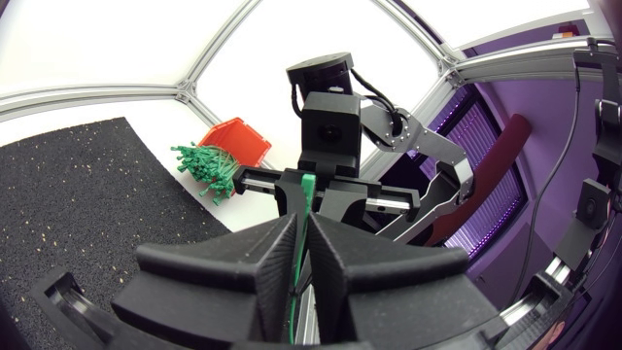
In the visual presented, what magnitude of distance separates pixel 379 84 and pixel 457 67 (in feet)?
0.972

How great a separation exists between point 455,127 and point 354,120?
9.163 feet

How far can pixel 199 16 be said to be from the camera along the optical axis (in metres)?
0.535

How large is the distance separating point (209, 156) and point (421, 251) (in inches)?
18.06

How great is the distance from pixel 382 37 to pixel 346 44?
13.5cm

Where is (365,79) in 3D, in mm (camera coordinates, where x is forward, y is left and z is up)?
(699, -219, 271)

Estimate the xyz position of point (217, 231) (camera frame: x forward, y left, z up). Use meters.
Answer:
(0.399, 0.168, -0.146)

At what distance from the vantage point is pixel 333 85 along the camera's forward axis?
0.640 ft

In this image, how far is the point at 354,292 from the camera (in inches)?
1.47

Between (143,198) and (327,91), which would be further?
(143,198)

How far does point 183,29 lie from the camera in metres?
0.524

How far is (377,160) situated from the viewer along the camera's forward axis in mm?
726

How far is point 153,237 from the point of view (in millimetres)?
276

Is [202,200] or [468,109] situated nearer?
[202,200]

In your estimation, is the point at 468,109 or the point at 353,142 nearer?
the point at 353,142

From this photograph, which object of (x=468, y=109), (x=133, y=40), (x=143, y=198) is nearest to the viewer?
(x=143, y=198)

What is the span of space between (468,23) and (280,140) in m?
0.737

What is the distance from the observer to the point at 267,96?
75.0 cm

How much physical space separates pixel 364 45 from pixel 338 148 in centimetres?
65.4

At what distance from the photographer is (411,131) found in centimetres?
26.6

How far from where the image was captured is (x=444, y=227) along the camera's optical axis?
6.192 ft

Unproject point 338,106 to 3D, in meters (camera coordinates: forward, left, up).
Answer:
(0.155, -0.027, 0.038)

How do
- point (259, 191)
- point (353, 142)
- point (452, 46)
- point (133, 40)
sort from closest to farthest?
point (353, 142) < point (259, 191) < point (133, 40) < point (452, 46)
